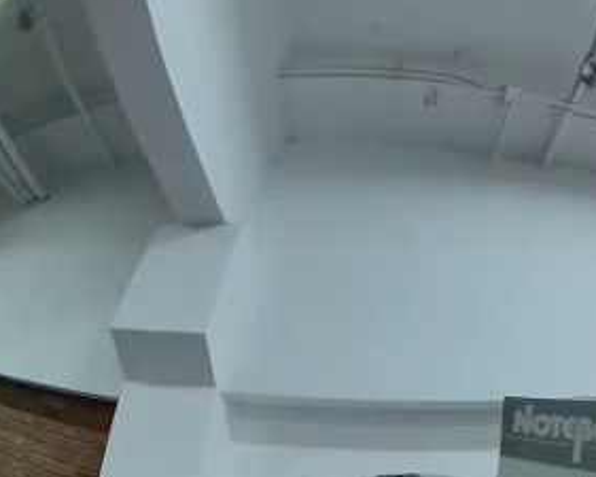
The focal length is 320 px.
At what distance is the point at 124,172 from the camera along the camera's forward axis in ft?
8.206

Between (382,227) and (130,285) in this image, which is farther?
(382,227)

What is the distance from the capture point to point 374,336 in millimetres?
1127

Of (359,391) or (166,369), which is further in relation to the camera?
(166,369)

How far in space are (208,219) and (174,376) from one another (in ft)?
2.197

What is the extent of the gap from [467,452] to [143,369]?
1.265 meters

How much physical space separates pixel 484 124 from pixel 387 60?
0.724 meters

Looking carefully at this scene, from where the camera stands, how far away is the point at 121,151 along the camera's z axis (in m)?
2.544

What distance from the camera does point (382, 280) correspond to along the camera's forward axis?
1.305m

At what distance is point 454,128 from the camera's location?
6.230 feet

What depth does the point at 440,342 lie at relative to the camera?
1.054 metres

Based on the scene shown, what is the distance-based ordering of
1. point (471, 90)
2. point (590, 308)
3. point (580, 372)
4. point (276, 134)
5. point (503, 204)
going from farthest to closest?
point (276, 134) > point (471, 90) > point (503, 204) > point (590, 308) > point (580, 372)

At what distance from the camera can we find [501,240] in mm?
1362

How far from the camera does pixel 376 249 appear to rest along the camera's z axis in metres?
1.439

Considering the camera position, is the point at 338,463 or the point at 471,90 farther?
the point at 471,90

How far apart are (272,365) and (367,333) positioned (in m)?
0.376

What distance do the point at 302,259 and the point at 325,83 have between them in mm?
1145

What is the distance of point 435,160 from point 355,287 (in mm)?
1117

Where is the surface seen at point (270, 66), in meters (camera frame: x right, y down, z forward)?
(-0.187, -0.982, 1.854)

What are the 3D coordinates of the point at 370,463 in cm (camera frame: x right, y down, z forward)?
(22.0, 78.9, 92.7)

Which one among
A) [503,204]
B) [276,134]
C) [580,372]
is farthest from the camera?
[276,134]

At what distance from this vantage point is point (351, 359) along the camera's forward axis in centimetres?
108.0

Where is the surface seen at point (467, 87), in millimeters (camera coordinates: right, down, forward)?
(934, -942, 1703)
